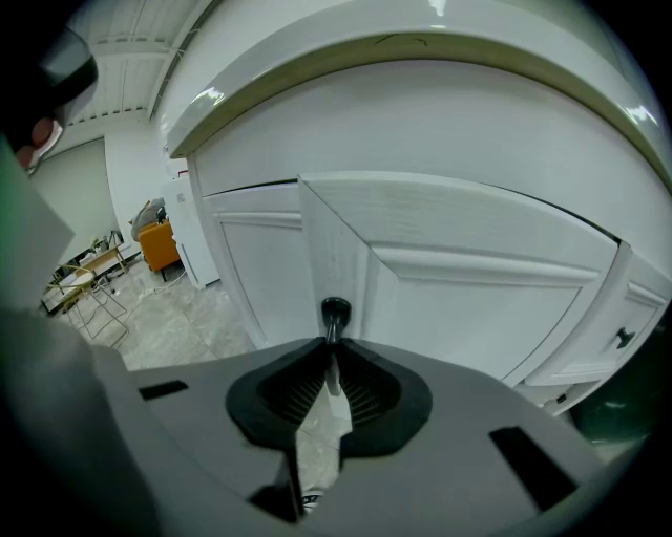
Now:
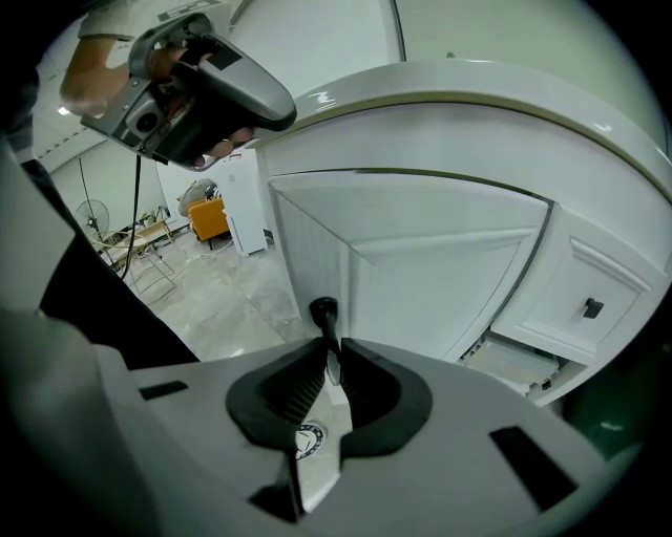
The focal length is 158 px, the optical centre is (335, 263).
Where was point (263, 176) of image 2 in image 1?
[196, 197]
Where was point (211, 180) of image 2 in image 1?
[164, 201]
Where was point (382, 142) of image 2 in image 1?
[405, 125]
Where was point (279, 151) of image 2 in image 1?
[213, 158]
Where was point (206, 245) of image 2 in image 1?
[159, 276]
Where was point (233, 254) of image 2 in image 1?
[188, 286]
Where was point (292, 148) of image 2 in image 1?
[229, 150]
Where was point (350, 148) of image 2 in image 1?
[331, 138]
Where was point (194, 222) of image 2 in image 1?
[144, 251]
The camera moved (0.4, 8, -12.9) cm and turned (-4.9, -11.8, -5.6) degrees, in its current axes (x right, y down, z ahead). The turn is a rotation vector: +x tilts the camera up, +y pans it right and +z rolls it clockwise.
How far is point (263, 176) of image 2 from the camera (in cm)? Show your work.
Same point in image 1: (196, 197)
Lens distortion: too large to triangulate
Estimated depth ≈ 41.6 cm
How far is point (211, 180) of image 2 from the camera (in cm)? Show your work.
Same point in image 1: (164, 201)
Lens distortion: too large to triangulate
Estimated depth ≈ 225.3 cm
